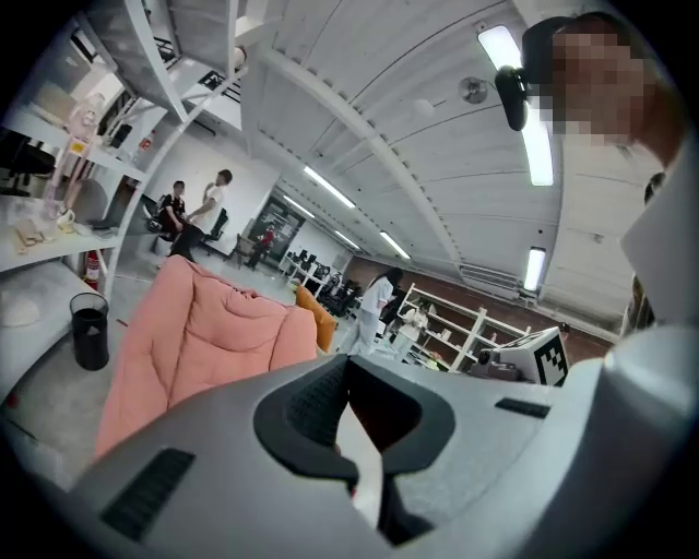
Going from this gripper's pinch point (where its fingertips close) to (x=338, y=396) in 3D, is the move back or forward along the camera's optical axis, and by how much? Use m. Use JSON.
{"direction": "back", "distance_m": 0.021}

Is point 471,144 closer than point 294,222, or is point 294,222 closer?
point 471,144

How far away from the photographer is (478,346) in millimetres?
2801

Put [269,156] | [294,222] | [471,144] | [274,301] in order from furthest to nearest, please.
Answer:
[294,222]
[269,156]
[471,144]
[274,301]

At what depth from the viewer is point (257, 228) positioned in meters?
4.20

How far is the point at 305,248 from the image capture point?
479.2 cm

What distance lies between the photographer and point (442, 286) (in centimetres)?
430.2

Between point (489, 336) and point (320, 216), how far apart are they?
534.2cm

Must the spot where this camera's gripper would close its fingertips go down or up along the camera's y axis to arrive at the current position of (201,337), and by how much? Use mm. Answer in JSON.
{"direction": "down", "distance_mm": 153}

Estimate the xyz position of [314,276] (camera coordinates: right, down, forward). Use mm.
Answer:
(-923, -14, 4395)

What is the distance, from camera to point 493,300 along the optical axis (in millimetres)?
3195

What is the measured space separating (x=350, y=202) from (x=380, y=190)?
25.13 inches

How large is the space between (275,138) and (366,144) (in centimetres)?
226.4

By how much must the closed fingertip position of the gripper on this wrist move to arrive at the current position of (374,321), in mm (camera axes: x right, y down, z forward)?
(330, 527, 1991)

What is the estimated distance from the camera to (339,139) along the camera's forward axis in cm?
209.4

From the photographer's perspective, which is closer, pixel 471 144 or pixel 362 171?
pixel 471 144

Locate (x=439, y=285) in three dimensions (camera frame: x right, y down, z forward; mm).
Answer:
(2628, 238, 4390)

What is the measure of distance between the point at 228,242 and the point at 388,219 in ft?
13.23

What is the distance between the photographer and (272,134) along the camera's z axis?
2.56 metres

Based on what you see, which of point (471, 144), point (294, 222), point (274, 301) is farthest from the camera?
point (294, 222)

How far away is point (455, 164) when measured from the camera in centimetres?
153.8

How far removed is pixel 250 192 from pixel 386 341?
4690 millimetres

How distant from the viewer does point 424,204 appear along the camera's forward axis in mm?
2431

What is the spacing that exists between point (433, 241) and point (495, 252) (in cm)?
139.7

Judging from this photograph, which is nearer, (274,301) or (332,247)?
(274,301)

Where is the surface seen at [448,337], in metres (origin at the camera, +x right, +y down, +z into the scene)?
(2.284, 1.388, 3.307)

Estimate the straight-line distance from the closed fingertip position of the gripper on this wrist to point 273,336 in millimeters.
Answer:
639
